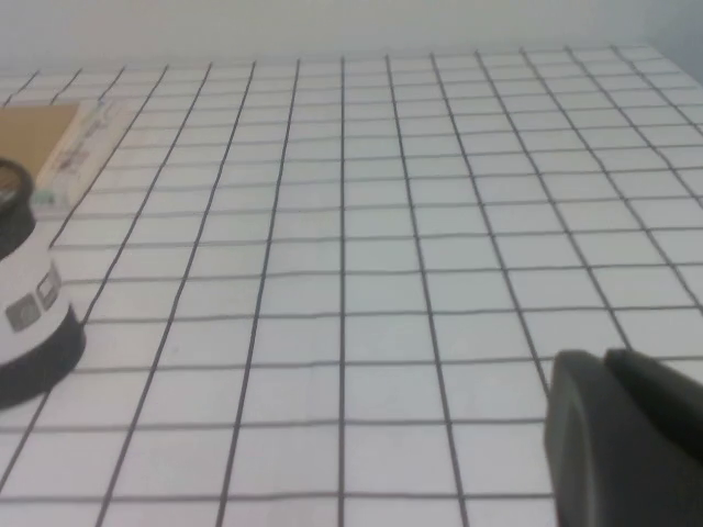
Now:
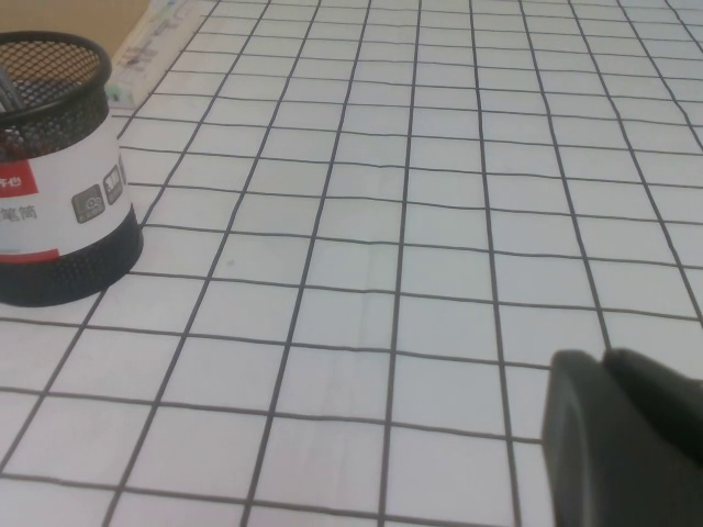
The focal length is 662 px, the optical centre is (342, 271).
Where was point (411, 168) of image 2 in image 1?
[346, 239]
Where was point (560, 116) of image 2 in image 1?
[483, 176]
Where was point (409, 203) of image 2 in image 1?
[347, 274]
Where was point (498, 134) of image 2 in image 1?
[426, 199]
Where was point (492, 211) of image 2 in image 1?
[427, 273]
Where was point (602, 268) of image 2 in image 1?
[535, 317]
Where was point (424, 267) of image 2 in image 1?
[367, 335]
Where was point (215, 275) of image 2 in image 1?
[161, 364]
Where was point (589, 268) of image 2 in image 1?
[523, 318]
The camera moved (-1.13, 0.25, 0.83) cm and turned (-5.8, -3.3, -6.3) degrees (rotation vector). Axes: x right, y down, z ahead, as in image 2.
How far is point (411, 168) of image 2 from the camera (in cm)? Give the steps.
In image 1: (346, 239)
Lens distortion: small
Without the rotation = (346, 239) rotated by (5.8, 3.3, 6.3) degrees = (392, 174)
Disparity in x = 392 - 411 = -19 px
Pixels from centre = 392 - 342 = 50 px
Depth = (focal length * move right - pixels from centre * move ahead) / disparity = (662 * (-1.13) - 50 * 0.83) / (-19) = (-748.06 - 41.5) / (-19) = -789.56 / (-19) = 41.6 cm
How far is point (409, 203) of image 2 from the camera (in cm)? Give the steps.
In image 1: (347, 274)
Lens distortion: small
Without the rotation = (347, 274) rotated by (5.8, 3.3, 6.3) degrees = (389, 209)
Disparity in x = 389 - 409 = -20 px
Pixels from centre = 389 - 342 = 47 px
Depth = (focal length * move right - pixels from centre * move ahead) / disparity = (662 * (-1.13) - 47 * 0.83) / (-20) = (-748.06 - 39.01) / (-20) = -787.07 / (-20) = 39.4 cm
